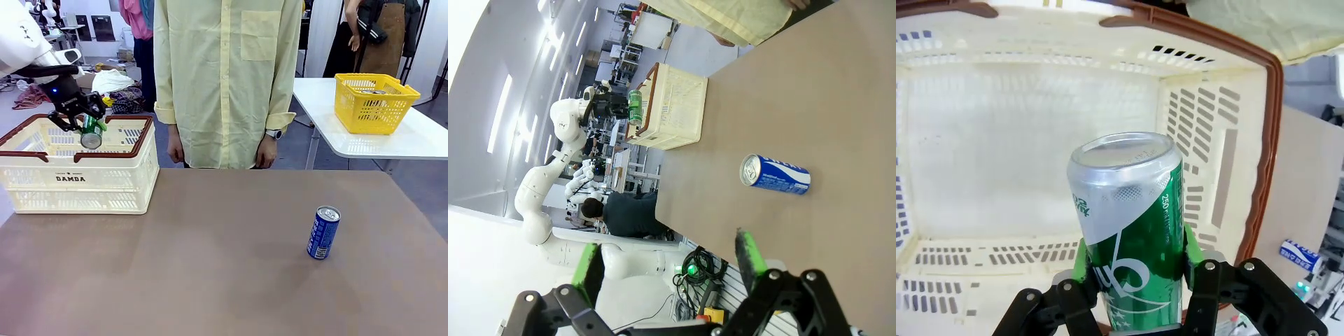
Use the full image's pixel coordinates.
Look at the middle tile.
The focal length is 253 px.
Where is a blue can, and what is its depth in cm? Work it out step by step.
Pixel: (776, 174)
Edges: (772, 190), (778, 161)
Apparent span = √((778 - 772)² + (190 - 161)²) = 30 px
True span ≈ 5.0 cm
Depth = focal length · true span / apparent span = 253 · 5.0 / 30 = 42.2 cm
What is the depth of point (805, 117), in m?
0.452
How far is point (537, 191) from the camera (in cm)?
87.2
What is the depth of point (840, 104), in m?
0.372
